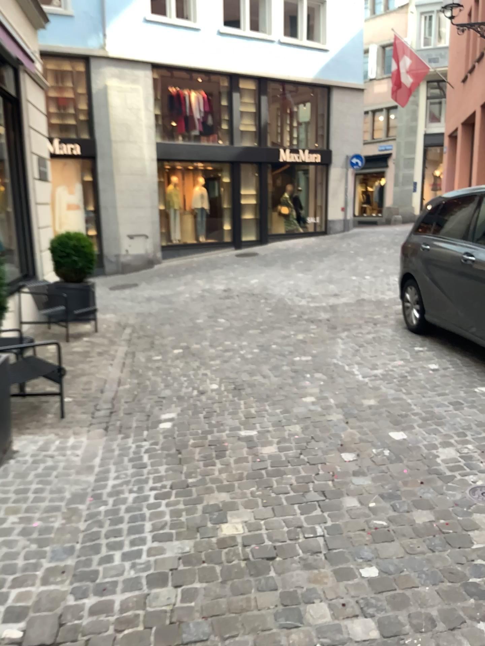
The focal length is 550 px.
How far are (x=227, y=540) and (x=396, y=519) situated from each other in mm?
770

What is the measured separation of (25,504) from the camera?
9.35 ft

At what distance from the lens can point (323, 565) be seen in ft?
7.23

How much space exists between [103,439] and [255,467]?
1.16 m

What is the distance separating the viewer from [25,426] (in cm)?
394

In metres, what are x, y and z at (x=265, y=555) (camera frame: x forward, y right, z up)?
(2.29, 0.10, -1.01)

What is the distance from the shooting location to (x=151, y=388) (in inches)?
183

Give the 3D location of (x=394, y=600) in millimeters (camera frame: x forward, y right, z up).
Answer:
(1995, 557, -1041)

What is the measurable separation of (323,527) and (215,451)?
1051 mm

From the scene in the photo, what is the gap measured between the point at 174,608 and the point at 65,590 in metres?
0.47

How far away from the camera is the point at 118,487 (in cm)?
298

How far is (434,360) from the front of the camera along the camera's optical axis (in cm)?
481

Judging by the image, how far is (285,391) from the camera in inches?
172

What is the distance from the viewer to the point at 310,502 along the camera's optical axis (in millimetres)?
2680

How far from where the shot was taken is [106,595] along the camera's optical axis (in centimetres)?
213

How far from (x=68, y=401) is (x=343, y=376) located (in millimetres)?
2295

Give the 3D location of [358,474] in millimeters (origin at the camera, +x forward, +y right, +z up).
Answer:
(2924, 627, -849)
